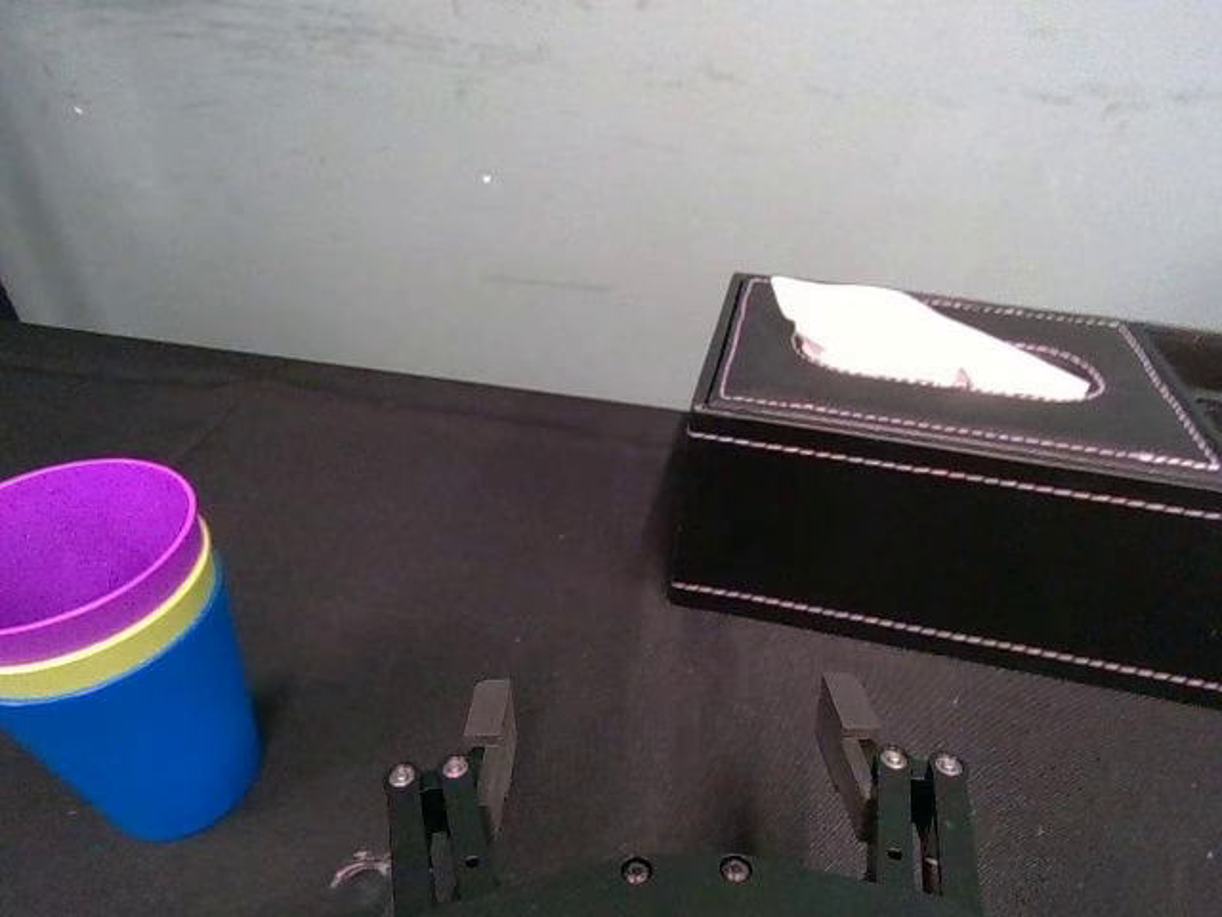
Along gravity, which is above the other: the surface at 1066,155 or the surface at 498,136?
It's the surface at 1066,155.
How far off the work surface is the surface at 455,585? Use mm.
It's 0 mm up.
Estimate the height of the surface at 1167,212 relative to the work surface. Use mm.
It's 69 mm up.
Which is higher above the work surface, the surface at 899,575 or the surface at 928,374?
The surface at 928,374 is higher.
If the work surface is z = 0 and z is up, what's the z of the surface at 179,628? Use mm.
It's 85 mm up.
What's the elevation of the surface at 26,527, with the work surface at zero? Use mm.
Its height is 92 mm.
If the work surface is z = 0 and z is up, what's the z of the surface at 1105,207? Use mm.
It's 69 mm up.
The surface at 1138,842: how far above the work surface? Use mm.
It's 0 mm up.
